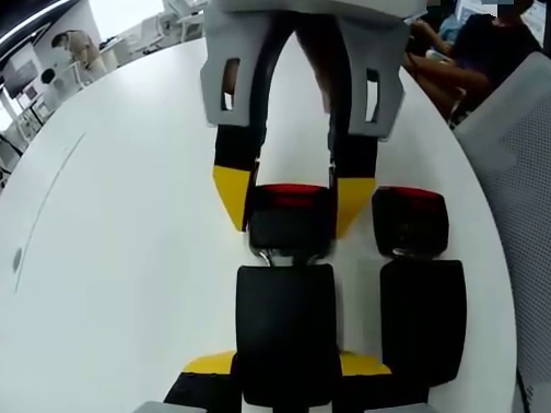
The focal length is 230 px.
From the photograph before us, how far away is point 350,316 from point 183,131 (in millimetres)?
237

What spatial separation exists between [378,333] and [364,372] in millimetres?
59

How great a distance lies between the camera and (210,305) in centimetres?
13.5

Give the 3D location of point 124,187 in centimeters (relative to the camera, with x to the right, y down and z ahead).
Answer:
(-15.2, -2.5, 19.9)

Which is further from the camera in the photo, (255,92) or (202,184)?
(202,184)

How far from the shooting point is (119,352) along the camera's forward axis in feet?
0.383

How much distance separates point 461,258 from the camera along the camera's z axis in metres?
0.138

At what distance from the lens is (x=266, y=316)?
10.3 centimetres

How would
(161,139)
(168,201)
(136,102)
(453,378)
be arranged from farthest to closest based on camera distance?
(136,102)
(161,139)
(168,201)
(453,378)

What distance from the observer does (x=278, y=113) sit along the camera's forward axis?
0.772ft

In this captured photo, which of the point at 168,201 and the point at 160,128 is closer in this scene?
the point at 168,201

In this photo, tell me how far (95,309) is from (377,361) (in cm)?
20.2

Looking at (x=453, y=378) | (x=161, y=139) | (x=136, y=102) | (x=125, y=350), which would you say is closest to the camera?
(x=453, y=378)

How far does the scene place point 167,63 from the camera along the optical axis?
0.401 metres

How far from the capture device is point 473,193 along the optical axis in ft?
0.559

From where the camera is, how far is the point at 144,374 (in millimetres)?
109

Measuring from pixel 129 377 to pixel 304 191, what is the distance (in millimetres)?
182

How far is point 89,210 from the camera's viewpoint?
0.624 ft

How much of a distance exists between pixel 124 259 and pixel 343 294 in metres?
0.169

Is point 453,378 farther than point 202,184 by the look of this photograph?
No

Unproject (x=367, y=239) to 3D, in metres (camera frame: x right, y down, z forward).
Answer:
(0.065, 0.022, 0.153)

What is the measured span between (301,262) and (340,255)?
30 mm

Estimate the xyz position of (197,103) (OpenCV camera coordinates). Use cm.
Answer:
(-9.9, -13.5, 26.6)
